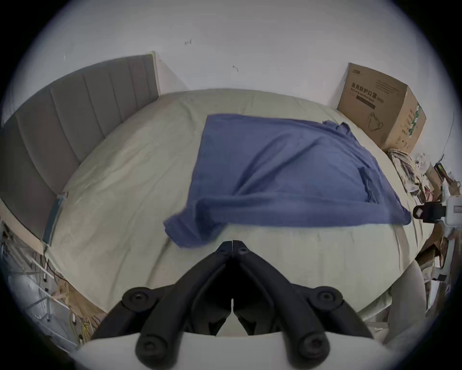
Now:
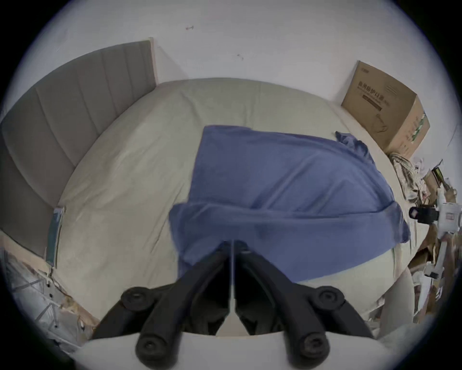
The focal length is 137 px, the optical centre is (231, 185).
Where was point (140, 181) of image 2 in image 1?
[136, 169]
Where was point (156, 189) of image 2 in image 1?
[149, 174]
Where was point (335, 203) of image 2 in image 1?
[324, 185]
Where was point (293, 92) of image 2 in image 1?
[287, 98]
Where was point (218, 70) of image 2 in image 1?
[216, 81]
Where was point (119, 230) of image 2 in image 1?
[112, 209]
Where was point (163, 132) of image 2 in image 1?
[161, 132]
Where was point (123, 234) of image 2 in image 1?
[114, 211]
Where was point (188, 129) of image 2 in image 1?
[183, 129]
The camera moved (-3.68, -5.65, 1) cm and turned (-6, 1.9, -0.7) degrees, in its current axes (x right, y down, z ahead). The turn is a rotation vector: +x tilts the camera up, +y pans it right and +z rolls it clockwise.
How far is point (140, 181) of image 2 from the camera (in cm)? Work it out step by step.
Match in image 1: (136, 169)
Lens distortion: too large to triangulate
Estimated depth ~ 23.8 cm
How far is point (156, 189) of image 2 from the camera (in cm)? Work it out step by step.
Match in image 1: (149, 174)
Lens distortion: too large to triangulate
Estimated depth ~ 23.1 cm
